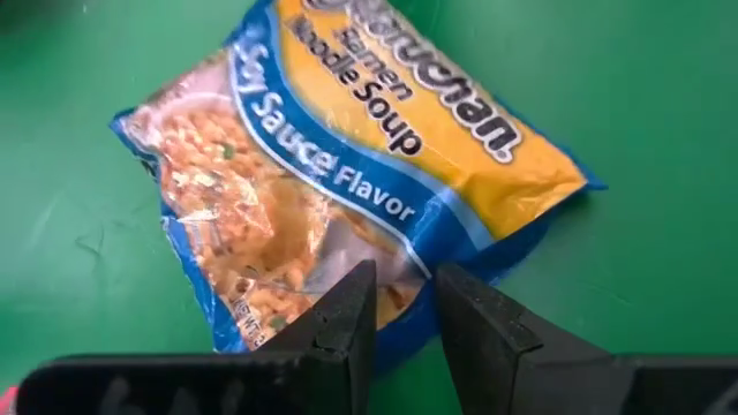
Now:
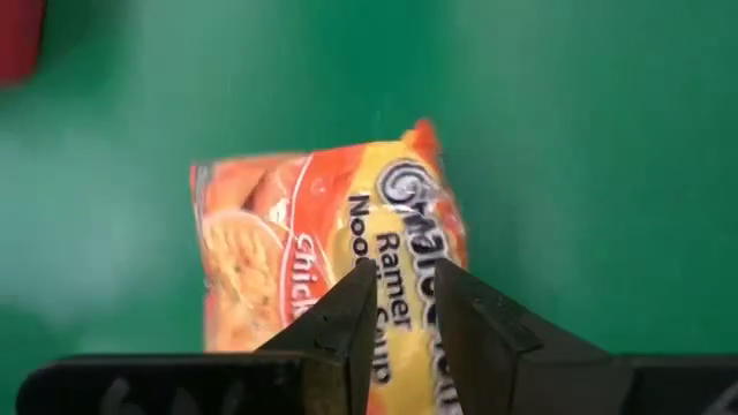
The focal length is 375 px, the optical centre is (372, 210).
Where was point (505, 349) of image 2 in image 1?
on the gripper
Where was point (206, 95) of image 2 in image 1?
[101, 102]
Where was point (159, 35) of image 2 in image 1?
[80, 44]
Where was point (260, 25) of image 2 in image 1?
[171, 43]
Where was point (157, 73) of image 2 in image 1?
[64, 78]
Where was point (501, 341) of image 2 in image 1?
on the gripper
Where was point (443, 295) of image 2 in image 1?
on the gripper
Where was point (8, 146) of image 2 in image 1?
out of view
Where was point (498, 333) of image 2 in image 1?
on the gripper
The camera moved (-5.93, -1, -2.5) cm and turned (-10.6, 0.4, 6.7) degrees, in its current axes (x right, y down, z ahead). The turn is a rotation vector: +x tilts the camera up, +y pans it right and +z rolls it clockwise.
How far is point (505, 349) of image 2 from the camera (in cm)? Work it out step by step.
Same point in image 1: it moves with the camera, so can't triangulate
Depth ~ 6.2 cm
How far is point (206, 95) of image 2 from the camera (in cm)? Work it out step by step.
Same point in image 1: (101, 102)
Lens distortion: small
Without the rotation = (101, 102) rotated by (10.6, -0.4, -6.7) degrees = (63, 57)
Disparity in x = 63 - 206 = -143 px
Pixels from centre = 63 - 372 = -309 px
Depth = (focal length * move right - pixels from centre * move ahead) / disparity = (375 * (-5.93) - (-309) * (-2.5)) / (-143) = (-2223.75 - 772.5) / (-143) = -2996.25 / (-143) = 21.0 cm
